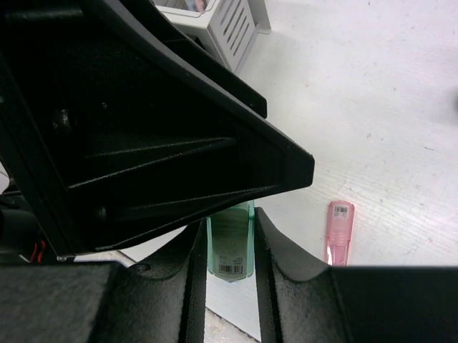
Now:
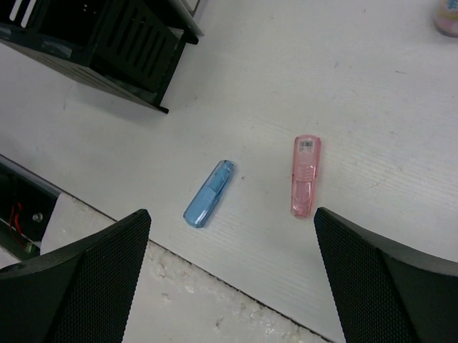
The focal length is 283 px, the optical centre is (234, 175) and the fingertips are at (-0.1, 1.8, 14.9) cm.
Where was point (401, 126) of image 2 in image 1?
[430, 199]
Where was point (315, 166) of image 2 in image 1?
[349, 231]
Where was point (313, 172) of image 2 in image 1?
[347, 237]
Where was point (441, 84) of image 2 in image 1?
out of view
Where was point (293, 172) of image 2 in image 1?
[327, 234]
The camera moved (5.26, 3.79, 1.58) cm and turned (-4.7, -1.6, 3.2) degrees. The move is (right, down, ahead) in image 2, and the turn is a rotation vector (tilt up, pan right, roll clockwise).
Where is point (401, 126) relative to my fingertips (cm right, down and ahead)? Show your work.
Match in image 1: (430, 199)
Lens distortion: small
Corrected for the turn = (430, 199) rotated by (4.7, 1.6, -3.2) degrees = (442, 165)
Shift in x = 442 − 401 = 41 px
Pixels from centre = 442 − 234 = 208 px
Depth = (focal length × move right − pixels from centre × move ahead) ÷ shift = (283 × 5.26 − 208 × 1.58) ÷ 41 = (1488.58 − 328.64) ÷ 41 = 1159.94 ÷ 41 = 28.3 cm
Right of the camera ≈ 16.9 cm
Down from the camera ≈ -5.0 cm
Offset = (right, down, depth) − fingertips = (16.9, -5.0, 28.3) − (-0.1, 1.8, 14.9) = (17.0, -6.8, 13.4) cm
Between the fingers? no
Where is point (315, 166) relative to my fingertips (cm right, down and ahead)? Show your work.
Match in image 1: (349, 231)
Lens distortion: small
Corrected for the turn = (349, 231) rotated by (4.7, 1.6, -3.2) degrees = (359, 201)
Shift in x = 359 − 315 = 44 px
Pixels from centre = 359 − 234 = 125 px
Depth = (focal length × move right − pixels from centre × move ahead) ÷ shift = (283 × 5.26 − 125 × 1.58) ÷ 44 = (1488.58 − 197.5) ÷ 44 = 1291.08 ÷ 44 = 29.3 cm
Right of the camera = (x − centre x) × depth ÷ focal length = (315 − 234) × 29.3 ÷ 283 = 8.4 cm
Down from the camera = (y − centre y) × depth ÷ focal length = (166 − 175) × 29.3 ÷ 283 = -0.9 cm
Offset = (right, down, depth) − fingertips = (8.4, -0.9, 29.3) − (-0.1, 1.8, 14.9) = (8.5, -2.7, 14.4) cm
Between the fingers? no
